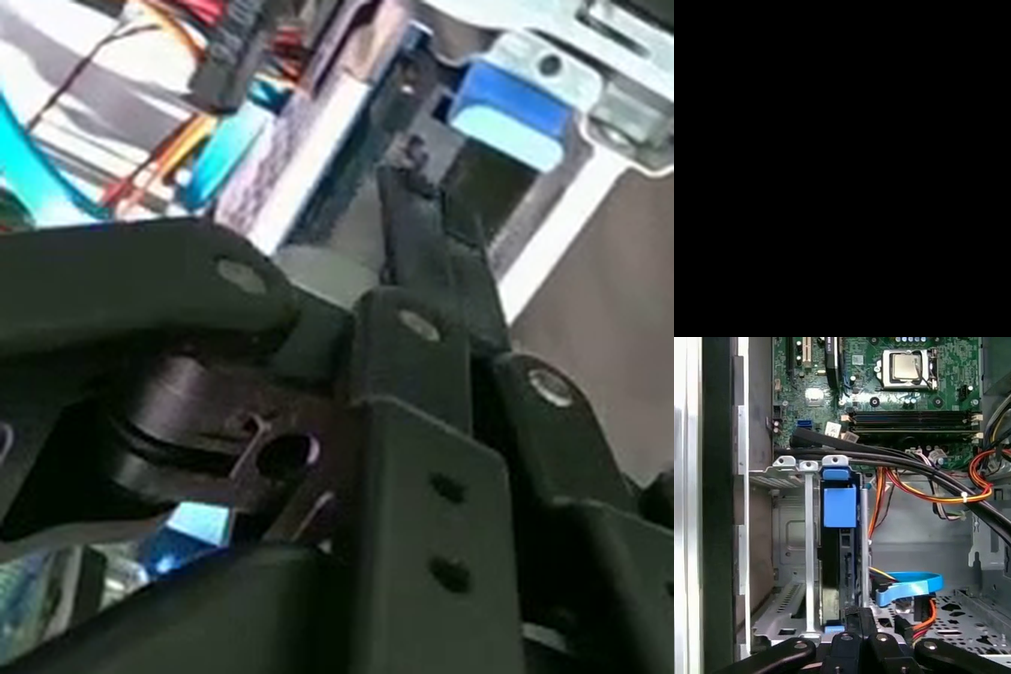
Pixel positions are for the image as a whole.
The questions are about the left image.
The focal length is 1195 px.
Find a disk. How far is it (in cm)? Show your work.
Pixel: (506, 113)
Endpoints: (460, 87), (563, 141)
Size in the image = √((563 - 460)² + (141 - 87)²) = 116 px
Real size ≈ 1.7 cm
Distance = focal length · real size / size in the image = 1195 · 1.7 / 116 = 17.5 cm
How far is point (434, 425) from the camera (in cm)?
10.5
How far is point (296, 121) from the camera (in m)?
0.209
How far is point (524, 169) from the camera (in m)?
0.181
